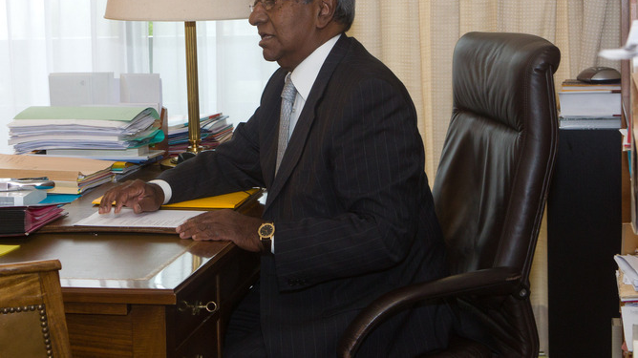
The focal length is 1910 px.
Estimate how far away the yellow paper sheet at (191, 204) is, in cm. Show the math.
Edges: (93, 205), (258, 197)
Physical span ≈ 38.1 cm
Apparent span = √((258 - 93)² + (205 - 197)²) = 165 px
Distance = focal length × physical span / apparent span = 1910 × 38.1 / 165 = 441.0 cm
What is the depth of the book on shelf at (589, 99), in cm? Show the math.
Edges: (558, 98), (621, 98)
Physical span ≈ 15.8 cm
Apparent span = 621 - 558 = 63 px
Distance = focal length × physical span / apparent span = 1910 × 15.8 / 63 = 479.0 cm
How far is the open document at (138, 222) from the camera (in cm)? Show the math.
Edges: (73, 226), (204, 211)
Physical span ≈ 29.2 cm
Apparent span = √((204 - 73)² + (226 - 211)²) = 132 px
Distance = focal length × physical span / apparent span = 1910 × 29.2 / 132 = 422.5 cm
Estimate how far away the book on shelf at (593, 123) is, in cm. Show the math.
Edges: (558, 123), (621, 123)
Physical span ≈ 15.7 cm
Apparent span = 621 - 558 = 63 px
Distance = focal length × physical span / apparent span = 1910 × 15.7 / 63 = 476.0 cm
